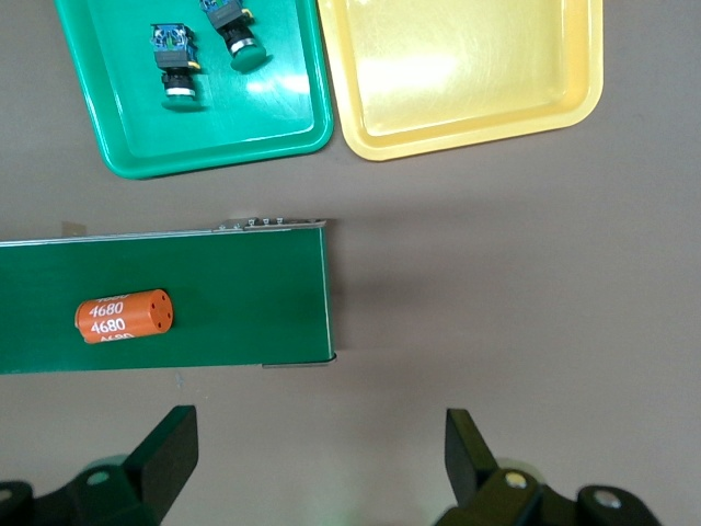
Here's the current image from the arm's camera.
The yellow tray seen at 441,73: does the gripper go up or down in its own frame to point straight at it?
For pointing at the yellow tray seen at 441,73, the required vertical shift in the gripper's frame is up.
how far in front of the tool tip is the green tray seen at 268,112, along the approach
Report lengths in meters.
0.320 meters.
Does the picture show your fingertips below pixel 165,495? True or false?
False.
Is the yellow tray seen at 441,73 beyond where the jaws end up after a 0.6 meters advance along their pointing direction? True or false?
False.
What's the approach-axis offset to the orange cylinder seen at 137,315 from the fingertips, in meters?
About 0.260 meters.
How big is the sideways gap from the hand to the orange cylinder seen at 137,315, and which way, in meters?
0.203 meters left to line up with the orange cylinder seen at 137,315.
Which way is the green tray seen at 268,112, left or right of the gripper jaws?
From what I can see, left.
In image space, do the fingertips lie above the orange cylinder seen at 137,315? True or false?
False.
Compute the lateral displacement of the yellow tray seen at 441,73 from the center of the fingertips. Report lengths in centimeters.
10.7 centimeters right, more or less.
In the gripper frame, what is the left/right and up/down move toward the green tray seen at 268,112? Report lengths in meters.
The sideways and vertical offset from the gripper's axis to the green tray seen at 268,112 is 0.078 meters left and 0.190 meters up.
